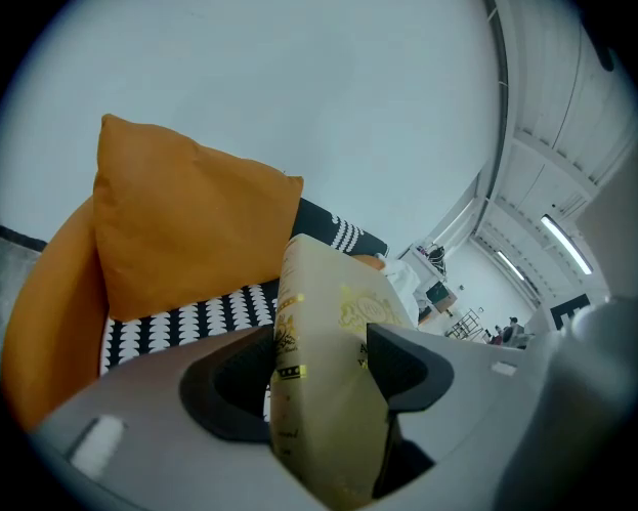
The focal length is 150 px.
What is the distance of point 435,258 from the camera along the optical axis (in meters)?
1.59

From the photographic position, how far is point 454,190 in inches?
47.70

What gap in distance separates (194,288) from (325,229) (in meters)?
0.55

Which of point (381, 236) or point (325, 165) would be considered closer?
point (325, 165)

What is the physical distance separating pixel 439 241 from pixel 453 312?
292.8 cm

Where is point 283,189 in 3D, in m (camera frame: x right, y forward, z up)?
(-0.098, 0.395, 0.178)

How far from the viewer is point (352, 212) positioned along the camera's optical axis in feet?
2.68

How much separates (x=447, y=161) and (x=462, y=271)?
463.7cm

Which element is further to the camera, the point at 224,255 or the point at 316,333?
the point at 224,255

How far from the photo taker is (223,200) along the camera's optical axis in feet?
0.88

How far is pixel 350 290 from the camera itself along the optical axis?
0.12 meters

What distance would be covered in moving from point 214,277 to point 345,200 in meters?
0.65

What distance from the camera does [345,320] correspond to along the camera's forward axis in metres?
0.10

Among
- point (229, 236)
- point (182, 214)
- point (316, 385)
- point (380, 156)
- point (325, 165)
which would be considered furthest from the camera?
point (380, 156)

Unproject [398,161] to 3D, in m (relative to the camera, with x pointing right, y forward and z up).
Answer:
(0.427, 0.691, 0.503)

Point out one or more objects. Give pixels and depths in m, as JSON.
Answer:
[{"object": "book", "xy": [323, 391], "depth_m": 0.066}]

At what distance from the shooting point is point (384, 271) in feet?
2.75

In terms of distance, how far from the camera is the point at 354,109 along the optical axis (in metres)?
0.43
